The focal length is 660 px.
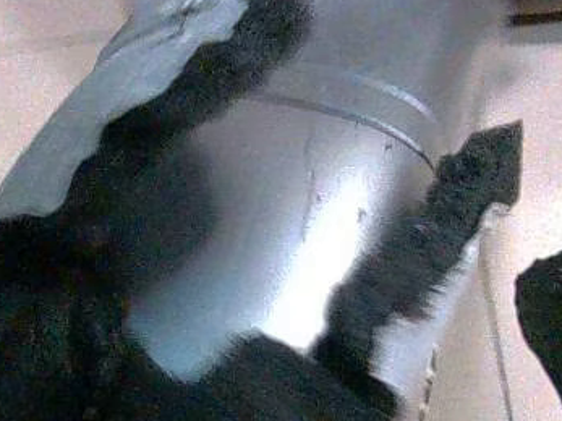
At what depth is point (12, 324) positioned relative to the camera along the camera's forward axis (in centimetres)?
7.1

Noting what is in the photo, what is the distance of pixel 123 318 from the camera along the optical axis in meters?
0.095

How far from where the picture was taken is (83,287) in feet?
0.274

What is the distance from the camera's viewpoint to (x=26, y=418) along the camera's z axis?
0.071 m

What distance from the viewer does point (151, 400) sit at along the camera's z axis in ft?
0.292

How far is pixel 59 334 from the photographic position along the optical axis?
0.255ft

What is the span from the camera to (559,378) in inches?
3.66

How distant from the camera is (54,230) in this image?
3.31 inches
